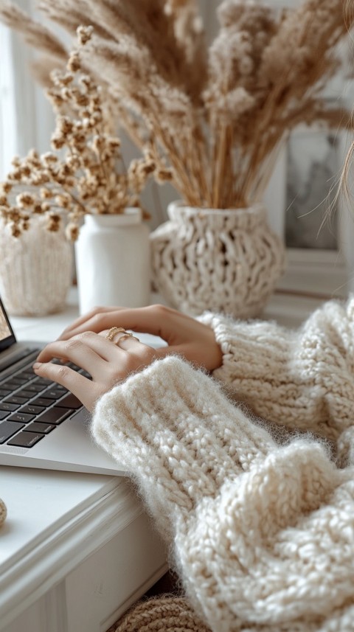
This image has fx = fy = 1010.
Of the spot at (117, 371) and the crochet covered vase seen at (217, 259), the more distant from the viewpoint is the crochet covered vase seen at (217, 259).
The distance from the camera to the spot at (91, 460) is 91.8 cm.
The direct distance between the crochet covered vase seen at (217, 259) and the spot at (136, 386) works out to 45.9 cm.
